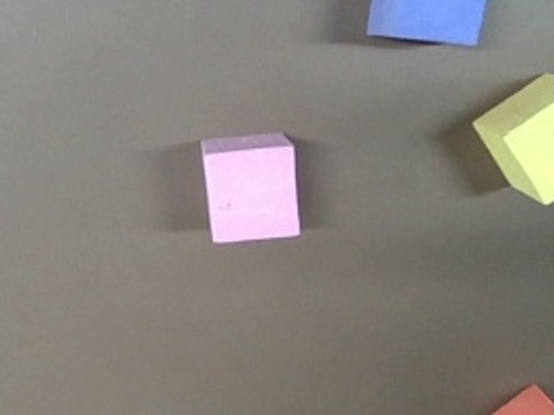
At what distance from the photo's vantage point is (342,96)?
599 millimetres

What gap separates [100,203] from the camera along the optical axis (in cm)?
59.6

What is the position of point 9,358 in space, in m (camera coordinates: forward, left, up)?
(0.618, 0.214, -0.121)

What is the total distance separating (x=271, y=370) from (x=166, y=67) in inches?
10.03

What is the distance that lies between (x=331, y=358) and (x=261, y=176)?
18.5cm

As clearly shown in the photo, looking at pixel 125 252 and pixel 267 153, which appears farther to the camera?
pixel 125 252

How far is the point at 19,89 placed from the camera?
1.857 feet

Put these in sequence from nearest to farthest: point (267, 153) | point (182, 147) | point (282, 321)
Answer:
point (267, 153)
point (182, 147)
point (282, 321)

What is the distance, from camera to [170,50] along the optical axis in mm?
574

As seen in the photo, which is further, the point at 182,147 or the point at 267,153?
the point at 182,147

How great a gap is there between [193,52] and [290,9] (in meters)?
0.076

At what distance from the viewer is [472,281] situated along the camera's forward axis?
650 mm

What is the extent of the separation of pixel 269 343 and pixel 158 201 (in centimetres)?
14.6

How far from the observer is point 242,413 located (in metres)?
0.655

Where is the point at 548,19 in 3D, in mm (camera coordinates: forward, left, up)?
(605, -192, 135)

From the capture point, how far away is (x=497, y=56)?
60.7cm

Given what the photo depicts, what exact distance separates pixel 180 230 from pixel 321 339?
0.143 meters

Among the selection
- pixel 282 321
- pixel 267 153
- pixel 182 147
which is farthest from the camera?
pixel 282 321

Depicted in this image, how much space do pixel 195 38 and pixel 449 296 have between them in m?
0.281

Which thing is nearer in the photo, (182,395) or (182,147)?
(182,147)

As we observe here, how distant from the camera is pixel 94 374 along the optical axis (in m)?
0.631

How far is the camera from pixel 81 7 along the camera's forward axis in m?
0.558

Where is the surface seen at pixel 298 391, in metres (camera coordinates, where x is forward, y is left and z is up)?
(0.656, -0.016, -0.148)
